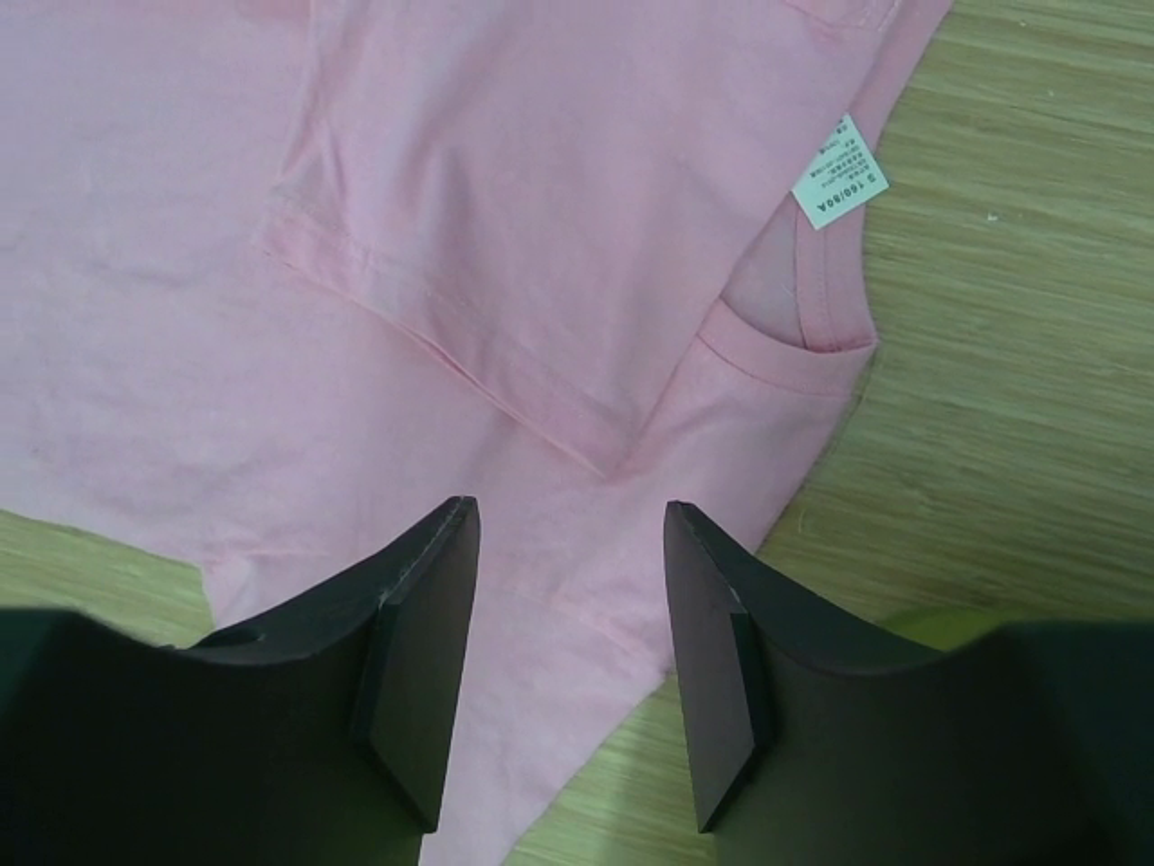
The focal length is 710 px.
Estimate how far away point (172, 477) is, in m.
0.305
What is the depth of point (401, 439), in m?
0.292
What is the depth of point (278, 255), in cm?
28.9
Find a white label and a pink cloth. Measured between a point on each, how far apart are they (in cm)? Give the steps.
White label: pixel (842, 179), depth ≈ 25.9 cm
Pink cloth: pixel (543, 184), depth ≈ 27.5 cm
Difference across the image ≈ 11.1 cm
Depth difference = 27.5 - 25.9 = 1.6 cm
Distance = √(difference across the image² + depth difference²) = √(11.1² + 1.6²) = 11.2 cm
